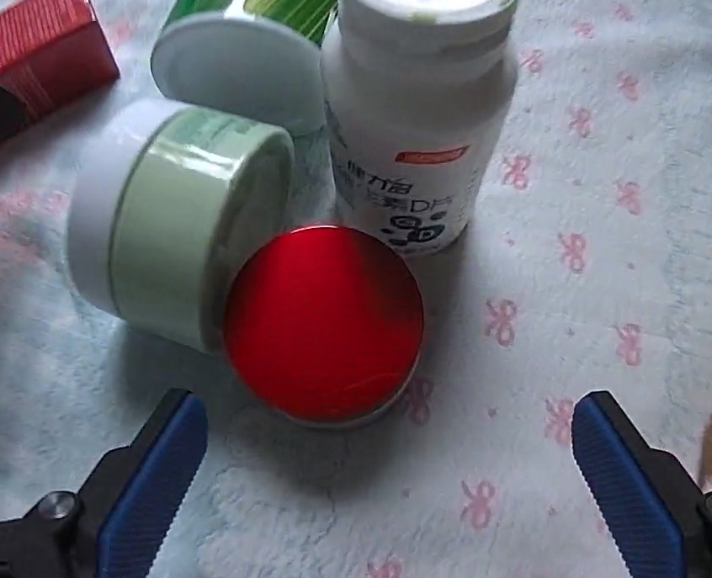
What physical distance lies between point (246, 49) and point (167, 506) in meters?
0.13

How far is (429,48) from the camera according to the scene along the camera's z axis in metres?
0.09

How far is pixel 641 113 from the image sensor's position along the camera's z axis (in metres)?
0.20

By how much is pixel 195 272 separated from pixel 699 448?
0.580 ft

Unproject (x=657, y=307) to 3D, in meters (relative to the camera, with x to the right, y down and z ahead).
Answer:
(0.112, 0.008, 0.169)

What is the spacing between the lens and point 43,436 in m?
0.15

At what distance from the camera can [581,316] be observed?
0.552ft

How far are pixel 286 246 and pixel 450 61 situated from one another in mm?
64

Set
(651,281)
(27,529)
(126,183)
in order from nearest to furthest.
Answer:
(27,529)
(126,183)
(651,281)

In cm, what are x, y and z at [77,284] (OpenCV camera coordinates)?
(-7.8, 0.0, 13.0)

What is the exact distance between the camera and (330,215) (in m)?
0.18

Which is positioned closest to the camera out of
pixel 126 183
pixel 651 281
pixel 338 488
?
pixel 126 183

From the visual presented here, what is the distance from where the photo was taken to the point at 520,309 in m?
0.17

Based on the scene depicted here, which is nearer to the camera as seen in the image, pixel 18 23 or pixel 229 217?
pixel 229 217

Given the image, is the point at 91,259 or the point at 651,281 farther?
the point at 651,281

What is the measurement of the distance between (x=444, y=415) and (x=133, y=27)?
0.731 ft

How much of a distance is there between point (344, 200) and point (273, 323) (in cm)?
5.1

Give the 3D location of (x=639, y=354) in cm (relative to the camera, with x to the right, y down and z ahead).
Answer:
(10.0, 2.5, 16.3)

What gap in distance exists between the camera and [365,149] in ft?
0.40

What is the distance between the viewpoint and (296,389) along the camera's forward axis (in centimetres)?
12.5

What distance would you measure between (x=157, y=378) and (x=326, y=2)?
0.444 feet

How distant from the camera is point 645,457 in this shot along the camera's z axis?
0.270 ft

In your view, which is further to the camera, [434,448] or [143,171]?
[434,448]
